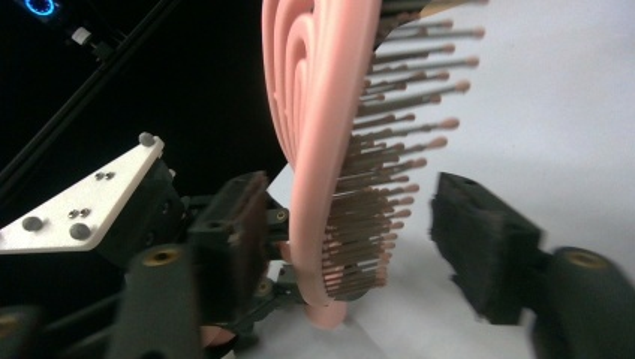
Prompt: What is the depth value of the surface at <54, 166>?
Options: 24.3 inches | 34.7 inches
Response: 34.7 inches

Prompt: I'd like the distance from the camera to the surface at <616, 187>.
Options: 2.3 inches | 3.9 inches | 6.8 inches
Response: 6.8 inches

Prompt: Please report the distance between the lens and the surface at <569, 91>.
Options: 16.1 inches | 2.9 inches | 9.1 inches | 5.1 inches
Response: 9.1 inches

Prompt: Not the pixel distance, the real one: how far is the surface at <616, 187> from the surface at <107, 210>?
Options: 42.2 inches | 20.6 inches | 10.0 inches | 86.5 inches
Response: 10.0 inches

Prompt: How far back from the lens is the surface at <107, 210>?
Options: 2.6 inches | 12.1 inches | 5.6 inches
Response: 5.6 inches

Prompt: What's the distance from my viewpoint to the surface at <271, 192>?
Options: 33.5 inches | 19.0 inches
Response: 19.0 inches

